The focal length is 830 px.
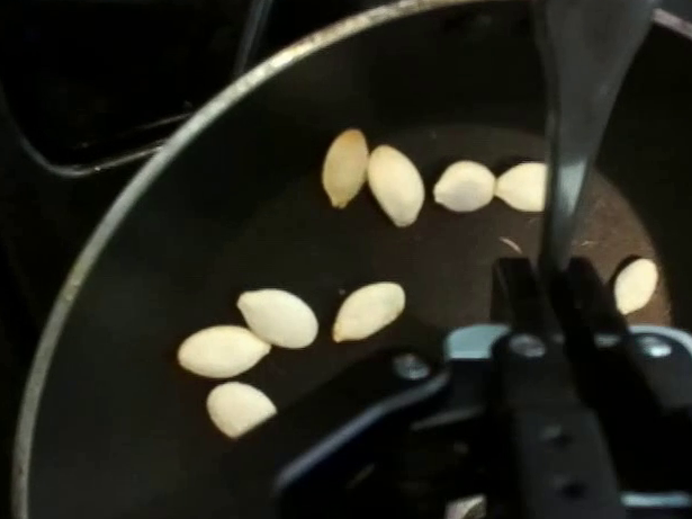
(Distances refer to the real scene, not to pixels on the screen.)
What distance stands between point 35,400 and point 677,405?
4.39 inches

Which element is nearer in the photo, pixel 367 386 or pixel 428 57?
pixel 367 386

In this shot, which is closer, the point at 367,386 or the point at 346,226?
the point at 367,386

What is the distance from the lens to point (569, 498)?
3.41 inches

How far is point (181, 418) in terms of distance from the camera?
19.3 centimetres

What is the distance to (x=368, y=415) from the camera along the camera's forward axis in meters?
0.11

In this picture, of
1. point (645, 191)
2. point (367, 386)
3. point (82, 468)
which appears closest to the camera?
point (367, 386)

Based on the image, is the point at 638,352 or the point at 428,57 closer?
the point at 638,352

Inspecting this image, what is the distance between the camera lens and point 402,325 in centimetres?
20.7

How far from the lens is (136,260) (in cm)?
16.9

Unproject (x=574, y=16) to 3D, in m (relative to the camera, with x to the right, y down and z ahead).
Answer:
(0.039, -0.041, 0.136)

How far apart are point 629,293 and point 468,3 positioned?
10.5cm

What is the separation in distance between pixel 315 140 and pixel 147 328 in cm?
5.5

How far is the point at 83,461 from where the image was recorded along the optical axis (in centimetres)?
17.3

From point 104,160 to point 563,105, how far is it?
123mm

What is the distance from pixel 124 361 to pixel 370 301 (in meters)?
0.06

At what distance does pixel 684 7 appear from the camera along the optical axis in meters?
0.24

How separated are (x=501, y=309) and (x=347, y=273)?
0.181ft

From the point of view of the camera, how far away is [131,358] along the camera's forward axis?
7.03 inches

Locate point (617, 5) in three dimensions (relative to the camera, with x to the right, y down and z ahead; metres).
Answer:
(0.045, -0.042, 0.134)

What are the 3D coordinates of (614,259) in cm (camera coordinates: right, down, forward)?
(7.5, 0.0, 22.5)

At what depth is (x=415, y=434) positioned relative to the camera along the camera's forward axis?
0.381 feet

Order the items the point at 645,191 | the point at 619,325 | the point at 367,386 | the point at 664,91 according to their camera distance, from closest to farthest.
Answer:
the point at 367,386
the point at 619,325
the point at 664,91
the point at 645,191
